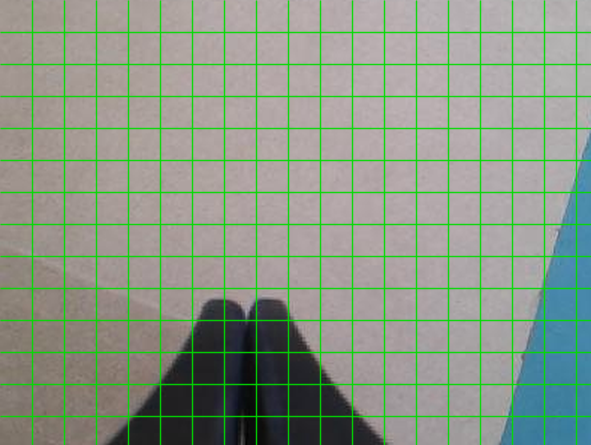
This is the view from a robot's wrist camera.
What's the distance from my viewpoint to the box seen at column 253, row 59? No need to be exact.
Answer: From where the picture was taken, the box seen at column 253, row 59 is about 299 millimeters away.
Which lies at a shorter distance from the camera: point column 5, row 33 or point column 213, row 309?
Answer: Looking at point column 5, row 33 and point column 213, row 309, what sits nearer the lens is point column 213, row 309.
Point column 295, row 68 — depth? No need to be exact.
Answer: The z-distance from the camera to point column 295, row 68 is 300 millimeters.
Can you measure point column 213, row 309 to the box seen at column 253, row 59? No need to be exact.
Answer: The distance of point column 213, row 309 from the box seen at column 253, row 59 is about 200 millimeters.
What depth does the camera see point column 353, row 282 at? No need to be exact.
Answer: The estimated depth of point column 353, row 282 from the camera is 286 millimeters.
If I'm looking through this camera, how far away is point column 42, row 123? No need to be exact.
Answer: In this image, the depth of point column 42, row 123 is roughly 287 millimeters.
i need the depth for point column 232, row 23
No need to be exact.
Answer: From the lens, point column 232, row 23 is about 301 millimeters away.
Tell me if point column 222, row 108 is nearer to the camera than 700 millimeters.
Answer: yep
